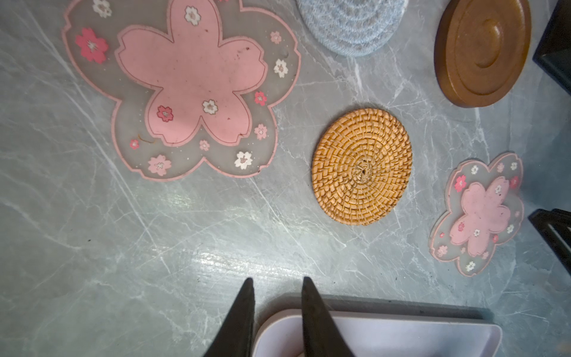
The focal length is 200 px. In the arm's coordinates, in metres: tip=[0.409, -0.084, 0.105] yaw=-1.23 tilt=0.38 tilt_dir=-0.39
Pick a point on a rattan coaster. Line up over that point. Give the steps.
Rattan coaster: at (363, 153)
Going straight down, the gripper lands at: (253, 216)
Offset right in the picture ≈ 0.104 m
Offset up in the picture ≈ 0.051 m
Picture right, in the arm's axes = (cos(yaw), sin(yaw)) = (cos(-1.23), sin(-1.23)) = (0.334, -0.942)
Picture up, in the arm's axes = (-sin(yaw), cos(yaw)) = (0.942, 0.334)
Move = offset right * picture right + offset up * picture up = 0.104 * (0.334, -0.942) + 0.051 * (0.942, 0.334) = (0.083, -0.081) m
New position = tip + move = (0.409, -0.084) + (0.083, -0.081) = (0.492, -0.165) m
Distance to move = sqrt(0.083^2 + (-0.081)^2) = 0.116 m
Lined up before the move (within 0.02 m)? 0.116 >= 0.02, so no
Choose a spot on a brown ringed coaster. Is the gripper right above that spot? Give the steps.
Brown ringed coaster: at (484, 29)
Going straight down, the gripper lands at: (253, 216)
Offset right in the picture ≈ 0.226 m
Offset up in the picture ≈ 0.161 m
Picture right, in the arm's axes = (cos(yaw), sin(yaw)) = (cos(-1.23), sin(-1.23)) = (0.334, -0.942)
Picture up, in the arm's axes = (-sin(yaw), cos(yaw)) = (0.942, 0.334)
Move = offset right * picture right + offset up * picture up = 0.226 * (0.334, -0.942) + 0.161 * (0.942, 0.334) = (0.227, -0.159) m
New position = tip + move = (0.409, -0.084) + (0.227, -0.159) = (0.636, -0.243) m
Distance to move = sqrt(0.227^2 + (-0.159)^2) = 0.277 m
Lined up (within 0.02 m)? 0.277 >= 0.02, so no
